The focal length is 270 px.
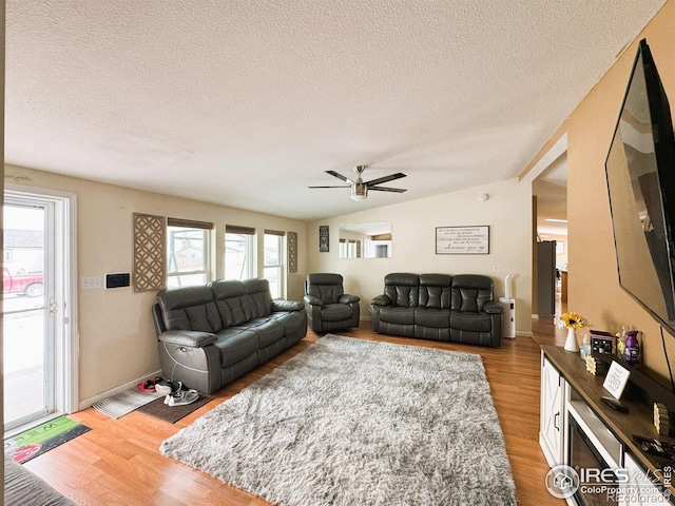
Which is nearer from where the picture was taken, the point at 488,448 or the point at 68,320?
the point at 488,448

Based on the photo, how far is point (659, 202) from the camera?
0.83 m

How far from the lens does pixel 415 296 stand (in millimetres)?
4875

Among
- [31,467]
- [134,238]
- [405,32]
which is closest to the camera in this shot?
[405,32]

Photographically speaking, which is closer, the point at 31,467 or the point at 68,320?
the point at 31,467

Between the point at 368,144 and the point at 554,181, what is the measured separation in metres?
3.47

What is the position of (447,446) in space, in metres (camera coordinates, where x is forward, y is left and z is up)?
(1.94, -0.79, -1.38)

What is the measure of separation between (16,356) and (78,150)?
1.90 m

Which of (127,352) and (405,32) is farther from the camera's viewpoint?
(127,352)

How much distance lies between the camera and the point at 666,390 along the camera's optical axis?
1.20 metres

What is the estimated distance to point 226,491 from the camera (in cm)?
162

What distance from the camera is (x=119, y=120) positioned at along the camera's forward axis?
161 centimetres

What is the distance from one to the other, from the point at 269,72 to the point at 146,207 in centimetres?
251

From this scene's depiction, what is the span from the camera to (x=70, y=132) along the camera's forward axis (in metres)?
1.68

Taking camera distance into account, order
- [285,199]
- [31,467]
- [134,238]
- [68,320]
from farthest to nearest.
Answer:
1. [285,199]
2. [134,238]
3. [68,320]
4. [31,467]

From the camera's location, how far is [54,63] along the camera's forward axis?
115 centimetres

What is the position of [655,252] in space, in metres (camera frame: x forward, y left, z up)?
(0.93, -1.08, 0.00)

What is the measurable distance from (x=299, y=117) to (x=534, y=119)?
1.95 metres

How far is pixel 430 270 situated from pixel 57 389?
5118 mm

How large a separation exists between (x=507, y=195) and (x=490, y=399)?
3.35 metres

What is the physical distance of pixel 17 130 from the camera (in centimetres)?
161

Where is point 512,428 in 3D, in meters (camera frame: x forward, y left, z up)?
(2.14, -1.38, -1.38)

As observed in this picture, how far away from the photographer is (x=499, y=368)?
3.24m
